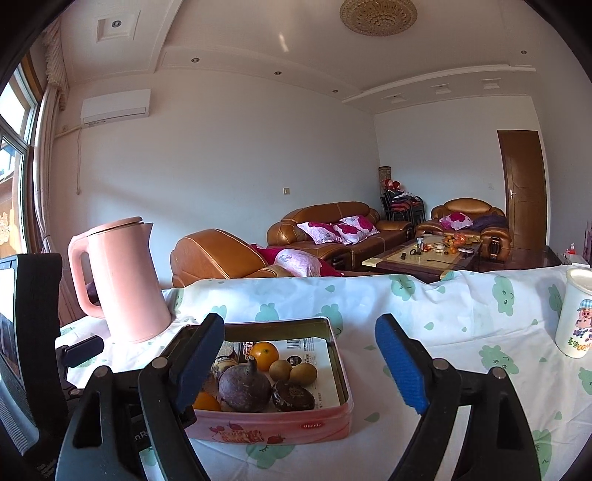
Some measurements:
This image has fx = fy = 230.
> dist the spot at pixel (147, 191) to the cloud-print tablecloth @ (463, 333) in meters? No need to be exact. Digits only.
2.5
> dist the spot at pixel (276, 98) to the spot at pixel (428, 82) in meters? No need to be exact. Digits only.
2.5
> dist the spot at pixel (232, 84) to the spot at pixel (345, 335) in meters? No need to be exact. Digits only.
3.2
> dist the spot at pixel (353, 366) to the spot at pixel (230, 178) in meters? No need to be exact. Digits only.
2.6
> Depth estimate for the spot at pixel (276, 98), please. Give it in meters. No need to be exact. Digits only.
2.7
